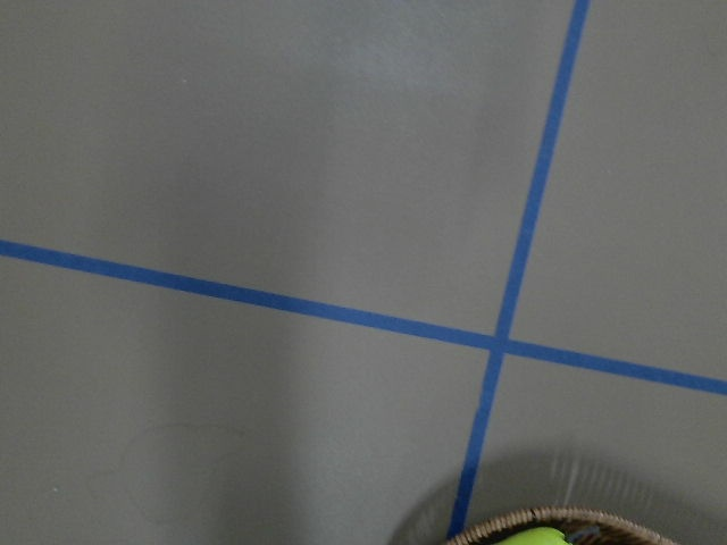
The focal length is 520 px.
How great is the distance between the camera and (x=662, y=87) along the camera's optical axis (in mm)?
349

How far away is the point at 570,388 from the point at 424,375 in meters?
0.10

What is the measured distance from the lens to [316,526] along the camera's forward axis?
1.161ft

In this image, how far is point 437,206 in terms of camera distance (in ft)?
1.14

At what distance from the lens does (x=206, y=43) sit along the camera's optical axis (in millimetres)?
336

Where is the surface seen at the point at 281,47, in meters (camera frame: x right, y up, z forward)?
(-0.053, 0.144, 0.338)

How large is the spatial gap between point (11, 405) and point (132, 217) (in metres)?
0.15

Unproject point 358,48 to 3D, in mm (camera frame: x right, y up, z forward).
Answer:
(-4, 144, 340)

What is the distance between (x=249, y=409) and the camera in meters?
0.35

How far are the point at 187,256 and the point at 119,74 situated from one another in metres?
0.12

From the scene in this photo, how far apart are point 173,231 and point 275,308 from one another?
0.272 feet

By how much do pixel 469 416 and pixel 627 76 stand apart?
0.25 metres

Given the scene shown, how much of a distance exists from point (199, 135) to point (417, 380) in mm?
216

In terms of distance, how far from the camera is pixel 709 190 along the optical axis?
0.35 metres

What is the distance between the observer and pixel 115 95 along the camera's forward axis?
335 mm

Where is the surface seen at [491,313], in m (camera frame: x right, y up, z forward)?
(0.086, -0.029, 0.352)

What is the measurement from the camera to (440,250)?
0.35 meters

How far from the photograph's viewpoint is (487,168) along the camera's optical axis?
34.7cm
